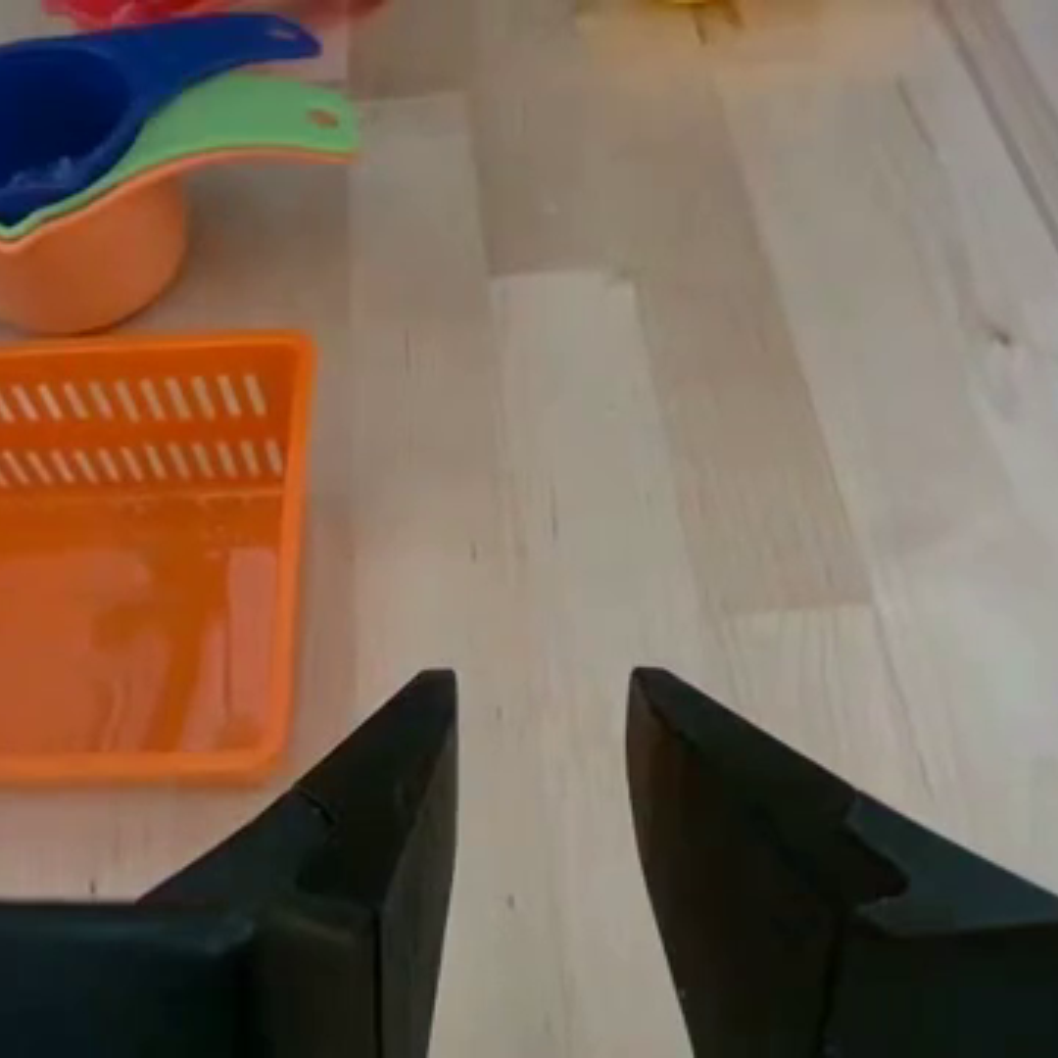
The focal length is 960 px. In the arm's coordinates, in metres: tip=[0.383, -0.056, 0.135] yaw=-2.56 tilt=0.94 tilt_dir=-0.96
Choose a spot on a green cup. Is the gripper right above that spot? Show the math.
Green cup: at (271, 124)
Spot straight below the gripper: (523, 943)
Error right in the picture ≈ -0.067 m
Error up in the picture ≈ 0.224 m
Picture right, in the arm's axes = (cos(yaw), sin(yaw)) = (cos(-2.56), sin(-2.56)) = (-0.836, -0.549)
Picture up, in the arm's axes = (-sin(yaw), cos(yaw)) = (0.549, -0.836)
Move = error right × picture right + error up × picture up = -0.067 × (-0.836, -0.549) + 0.224 × (0.549, -0.836) = (0.179, -0.150) m
Target = tip + move = (0.383, -0.056) + (0.179, -0.150) = (0.562, -0.206) m
Distance to move = √(0.179² + (-0.150)²) = 0.234 m
Lined up (within 0.02 m)? 0.234 ≥ 0.02, so no
